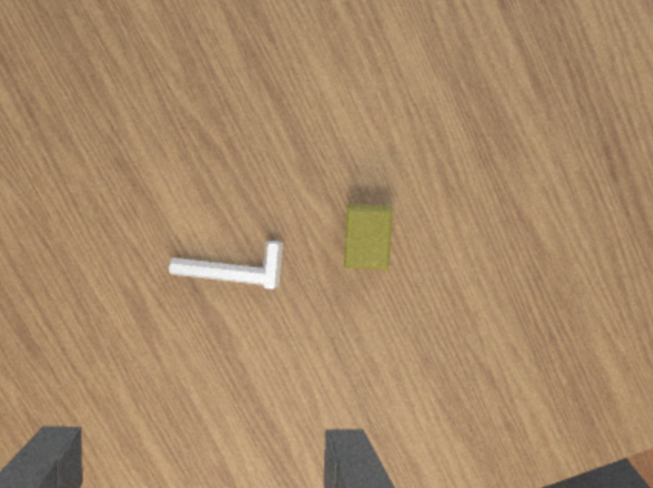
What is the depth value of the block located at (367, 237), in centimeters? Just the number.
30.9
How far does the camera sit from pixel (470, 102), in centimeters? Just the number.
31.1
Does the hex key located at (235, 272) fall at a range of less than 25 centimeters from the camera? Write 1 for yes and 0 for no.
0
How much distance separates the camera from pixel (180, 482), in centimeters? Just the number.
36.2
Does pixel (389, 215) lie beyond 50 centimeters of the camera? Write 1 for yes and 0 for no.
0
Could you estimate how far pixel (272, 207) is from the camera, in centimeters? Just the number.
32.6
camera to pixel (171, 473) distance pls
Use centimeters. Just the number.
36.1
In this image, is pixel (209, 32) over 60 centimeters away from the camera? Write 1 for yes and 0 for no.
0
